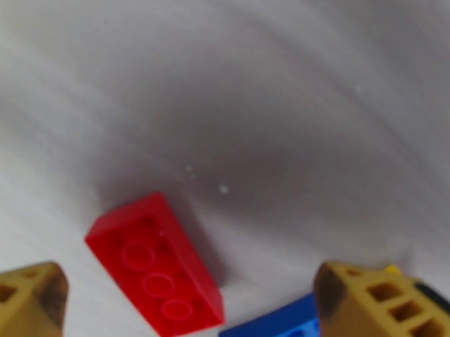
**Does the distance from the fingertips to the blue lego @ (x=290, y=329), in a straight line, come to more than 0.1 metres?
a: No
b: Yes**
a

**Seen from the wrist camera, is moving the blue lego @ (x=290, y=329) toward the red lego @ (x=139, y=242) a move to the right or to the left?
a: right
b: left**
b

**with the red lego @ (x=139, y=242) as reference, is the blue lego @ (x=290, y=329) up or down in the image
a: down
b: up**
a

